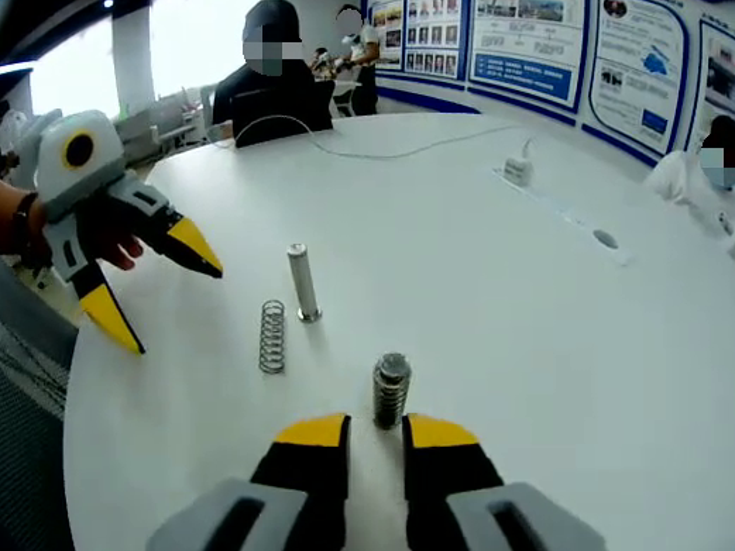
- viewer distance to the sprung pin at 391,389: 0.116 m
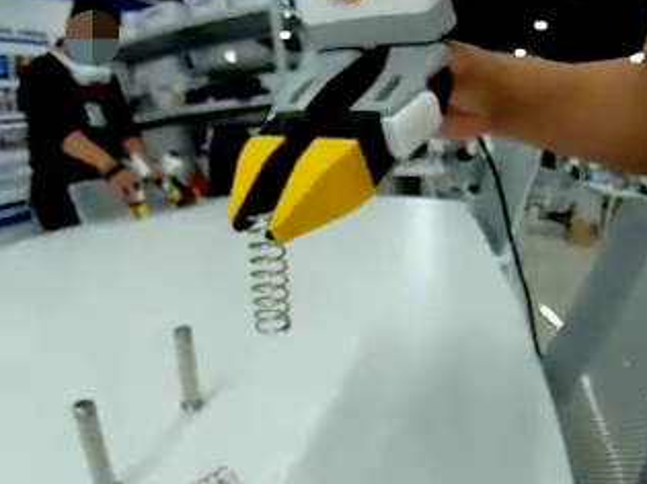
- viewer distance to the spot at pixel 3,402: 0.247 m
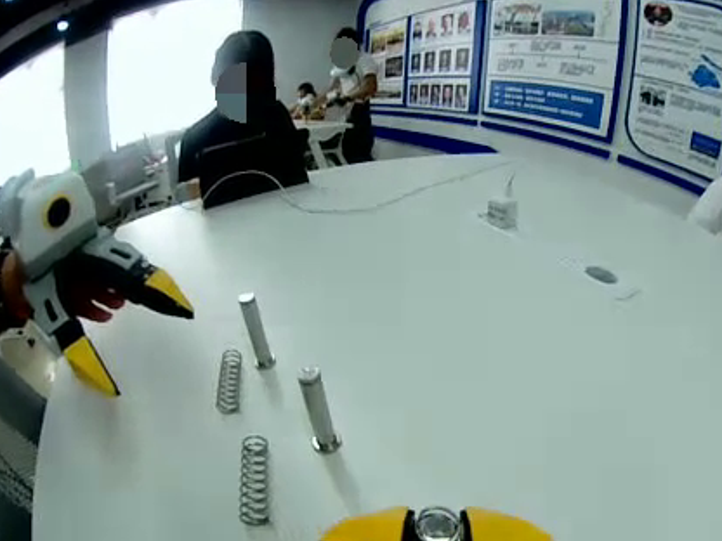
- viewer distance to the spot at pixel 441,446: 0.188 m
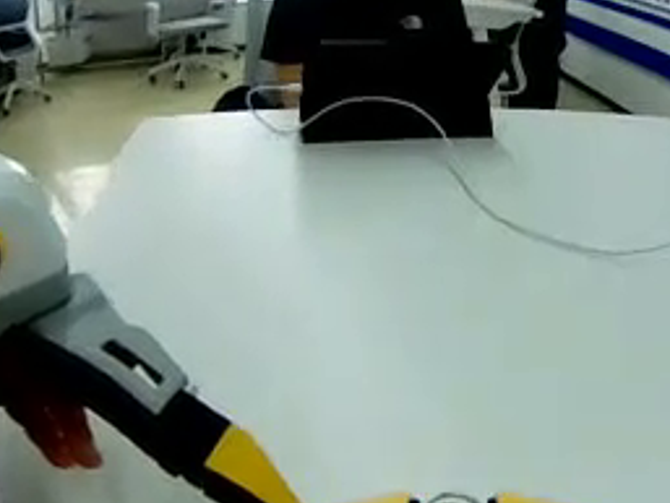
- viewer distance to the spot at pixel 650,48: 2.854 m
